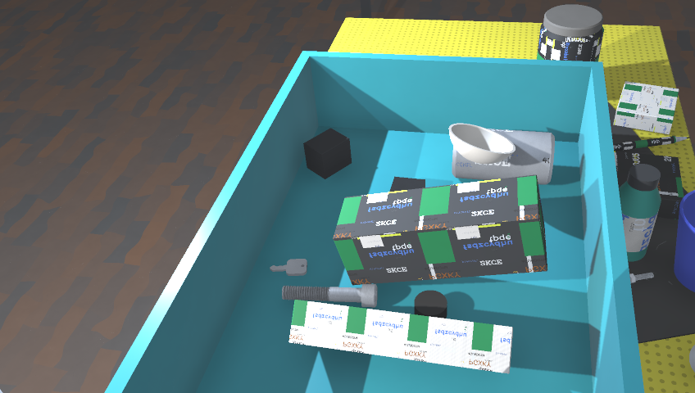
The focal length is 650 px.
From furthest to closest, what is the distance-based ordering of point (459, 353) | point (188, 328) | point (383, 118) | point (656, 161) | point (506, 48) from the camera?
point (506, 48), point (383, 118), point (656, 161), point (188, 328), point (459, 353)

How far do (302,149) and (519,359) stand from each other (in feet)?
1.395

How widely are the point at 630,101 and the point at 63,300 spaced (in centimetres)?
161.7

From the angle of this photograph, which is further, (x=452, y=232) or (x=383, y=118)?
(x=383, y=118)

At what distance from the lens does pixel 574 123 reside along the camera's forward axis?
2.894ft

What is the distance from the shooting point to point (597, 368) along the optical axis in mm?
591

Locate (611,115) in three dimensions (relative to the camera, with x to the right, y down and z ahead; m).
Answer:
(0.384, -0.118, 0.949)

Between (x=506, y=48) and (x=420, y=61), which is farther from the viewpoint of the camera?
(x=506, y=48)

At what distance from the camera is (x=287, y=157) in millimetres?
852

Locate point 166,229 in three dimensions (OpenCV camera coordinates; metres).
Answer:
(-0.578, 0.106, 2.090)

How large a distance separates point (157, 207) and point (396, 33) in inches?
49.52

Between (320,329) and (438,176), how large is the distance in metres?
0.350

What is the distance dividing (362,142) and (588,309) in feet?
1.310

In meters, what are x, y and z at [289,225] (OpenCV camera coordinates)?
(-0.072, 0.036, 0.817)

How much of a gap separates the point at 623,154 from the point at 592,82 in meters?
0.102

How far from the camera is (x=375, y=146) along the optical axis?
36.68 inches

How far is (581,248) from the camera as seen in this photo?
0.746 metres

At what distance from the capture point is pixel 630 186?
68.1cm

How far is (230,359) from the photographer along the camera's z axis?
0.668 meters

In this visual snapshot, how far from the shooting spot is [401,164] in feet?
2.931

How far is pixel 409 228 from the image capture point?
2.106 ft

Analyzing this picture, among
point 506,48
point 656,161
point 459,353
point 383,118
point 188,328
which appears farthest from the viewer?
point 506,48
